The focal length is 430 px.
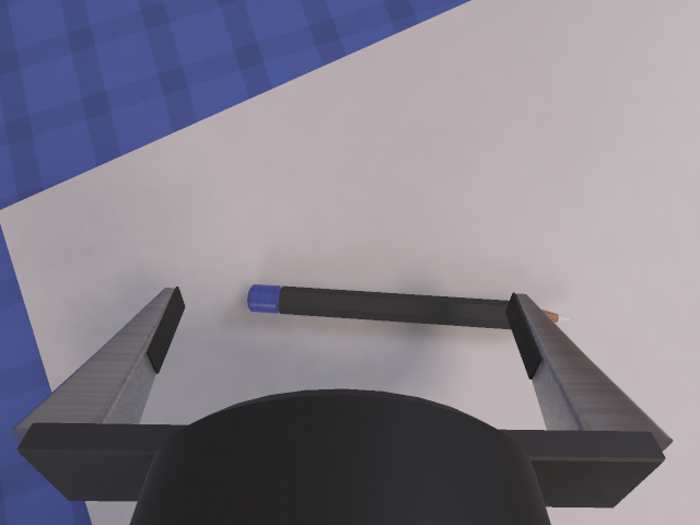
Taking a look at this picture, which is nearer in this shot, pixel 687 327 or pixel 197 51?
pixel 687 327

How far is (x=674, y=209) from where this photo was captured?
16.8cm

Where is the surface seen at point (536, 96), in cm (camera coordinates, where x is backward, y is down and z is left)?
(-18.0, -6.9, -7.8)

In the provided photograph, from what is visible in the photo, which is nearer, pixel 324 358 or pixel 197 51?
pixel 324 358

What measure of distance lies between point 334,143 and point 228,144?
0.045 meters

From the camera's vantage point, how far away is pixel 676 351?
0.517 ft

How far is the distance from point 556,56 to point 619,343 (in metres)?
0.121

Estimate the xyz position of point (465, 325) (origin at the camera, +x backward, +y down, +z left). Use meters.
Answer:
(-0.157, 0.023, -0.042)

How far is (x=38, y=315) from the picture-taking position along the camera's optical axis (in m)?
0.170

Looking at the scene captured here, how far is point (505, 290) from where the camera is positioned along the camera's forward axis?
16.5 centimetres

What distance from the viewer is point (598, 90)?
0.180m

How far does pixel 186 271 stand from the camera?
0.563 ft

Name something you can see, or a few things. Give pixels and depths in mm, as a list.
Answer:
- pencil (383, 306): 156 mm

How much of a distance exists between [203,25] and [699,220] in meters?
0.222

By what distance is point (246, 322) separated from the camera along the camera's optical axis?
16.6cm

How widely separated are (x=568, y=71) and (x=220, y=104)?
0.149m

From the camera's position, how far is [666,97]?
0.178 m
